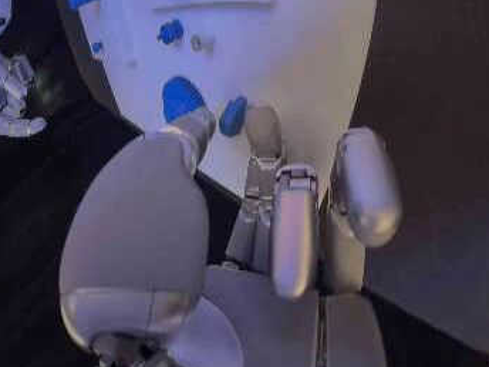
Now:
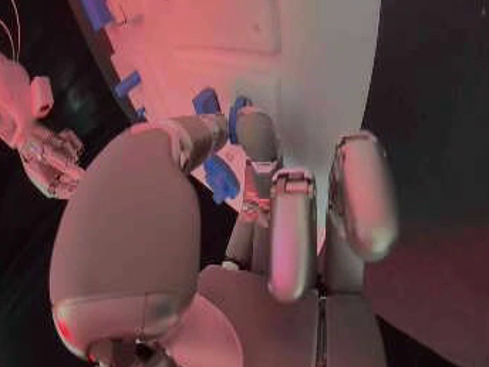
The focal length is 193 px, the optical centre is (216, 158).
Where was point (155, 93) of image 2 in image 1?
[114, 9]
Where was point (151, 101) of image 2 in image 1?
[108, 27]
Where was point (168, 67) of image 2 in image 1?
out of view
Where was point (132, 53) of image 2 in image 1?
out of view
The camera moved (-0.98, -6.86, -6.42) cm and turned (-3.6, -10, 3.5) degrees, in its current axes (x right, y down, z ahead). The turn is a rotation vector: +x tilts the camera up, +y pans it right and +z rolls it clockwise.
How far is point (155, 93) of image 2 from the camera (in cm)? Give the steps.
Same point in image 1: (114, 9)
Lens distortion: too large to triangulate
Depth: about 25.1 cm
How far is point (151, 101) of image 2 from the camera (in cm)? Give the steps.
Same point in image 1: (108, 27)
Lens distortion: too large to triangulate
Depth: about 27.7 cm
